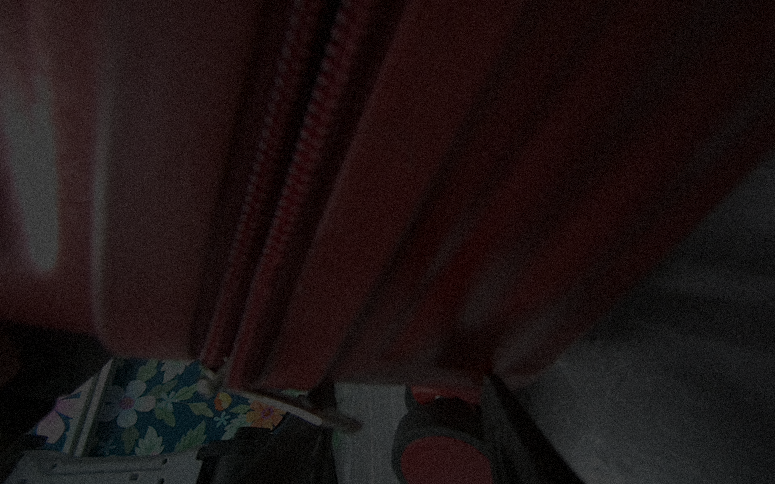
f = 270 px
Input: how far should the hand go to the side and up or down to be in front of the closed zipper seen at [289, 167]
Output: 2.0 cm to the left and 7.5 cm up, then it's aligned.
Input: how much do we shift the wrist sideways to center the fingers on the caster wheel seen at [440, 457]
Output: Best guess: 1.7 cm to the right.
